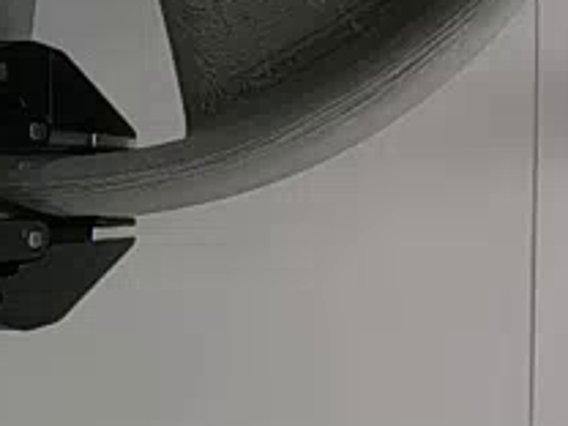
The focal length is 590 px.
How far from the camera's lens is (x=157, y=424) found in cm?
39.2

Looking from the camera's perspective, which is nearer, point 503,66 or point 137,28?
point 503,66

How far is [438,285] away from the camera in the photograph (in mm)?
355

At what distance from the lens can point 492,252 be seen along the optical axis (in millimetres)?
349

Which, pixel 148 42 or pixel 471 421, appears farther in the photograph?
pixel 148 42

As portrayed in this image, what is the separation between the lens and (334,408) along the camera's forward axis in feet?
1.21

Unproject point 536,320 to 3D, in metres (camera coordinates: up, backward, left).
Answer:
(-0.066, -0.344, -0.154)

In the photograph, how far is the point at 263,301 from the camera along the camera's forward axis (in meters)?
0.38

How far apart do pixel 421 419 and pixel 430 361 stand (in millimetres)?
35

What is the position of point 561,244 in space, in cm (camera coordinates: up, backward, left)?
(-2.0, -34.0, -16.9)

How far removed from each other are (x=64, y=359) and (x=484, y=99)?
313mm

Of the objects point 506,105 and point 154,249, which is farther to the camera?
point 154,249

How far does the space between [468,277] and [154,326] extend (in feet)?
0.66

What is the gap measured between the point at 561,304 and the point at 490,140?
0.358 ft

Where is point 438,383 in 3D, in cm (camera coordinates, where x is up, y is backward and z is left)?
(-10.5, -35.6, -9.5)

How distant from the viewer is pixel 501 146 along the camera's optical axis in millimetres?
347

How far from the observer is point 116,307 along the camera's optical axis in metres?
0.40

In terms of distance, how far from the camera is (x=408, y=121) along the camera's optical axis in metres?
0.36

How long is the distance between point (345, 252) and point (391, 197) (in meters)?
0.04

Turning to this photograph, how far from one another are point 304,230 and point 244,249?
0.04 metres

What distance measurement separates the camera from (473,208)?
35.1cm
